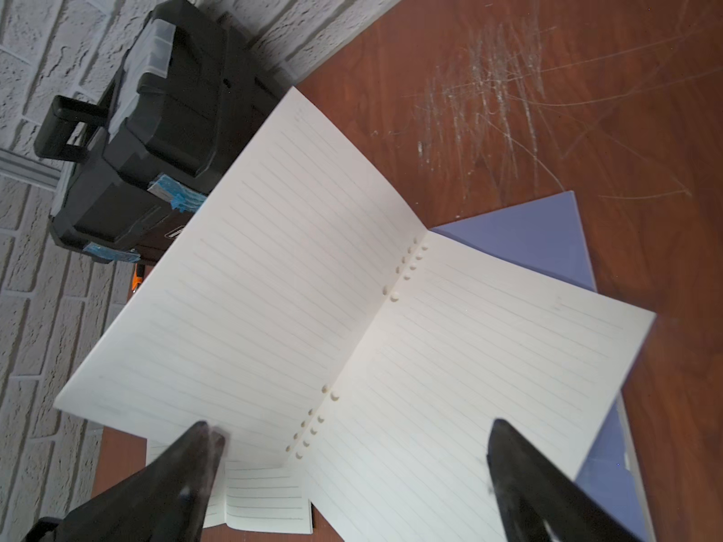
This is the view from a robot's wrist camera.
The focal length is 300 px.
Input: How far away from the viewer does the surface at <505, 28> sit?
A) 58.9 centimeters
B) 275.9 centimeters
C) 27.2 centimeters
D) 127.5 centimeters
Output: C
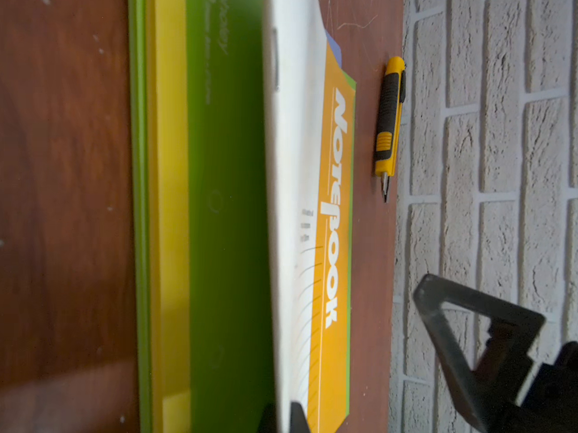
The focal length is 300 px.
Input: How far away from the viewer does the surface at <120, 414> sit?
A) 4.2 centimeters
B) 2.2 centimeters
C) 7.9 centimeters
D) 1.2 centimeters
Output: C
